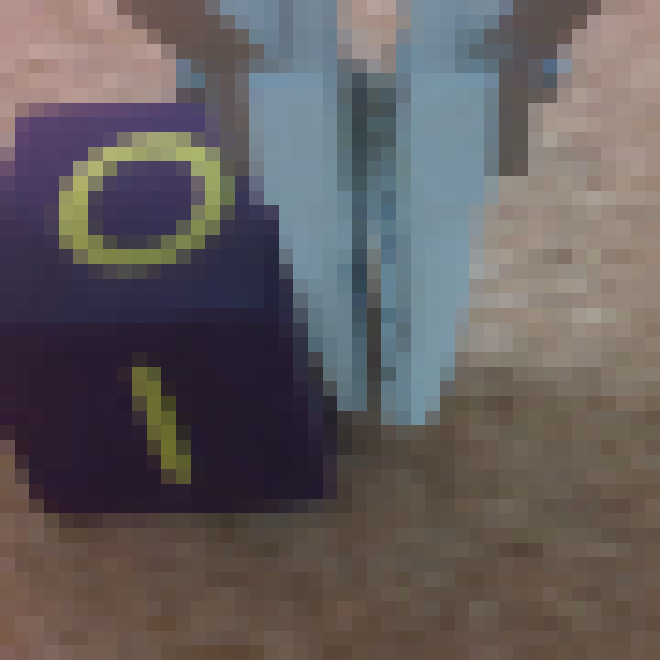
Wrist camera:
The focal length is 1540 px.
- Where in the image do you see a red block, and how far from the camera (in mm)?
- I can't answer that: there isn't a red block in the photo.
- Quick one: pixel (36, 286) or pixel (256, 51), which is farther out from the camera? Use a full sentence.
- Between pixel (256, 51) and pixel (36, 286), the object deeper in the scene is pixel (36, 286).
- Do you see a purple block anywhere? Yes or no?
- Yes
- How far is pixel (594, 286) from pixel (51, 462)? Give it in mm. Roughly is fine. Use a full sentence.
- The distance separating pixel (594, 286) and pixel (51, 462) is roughly 72 millimeters.
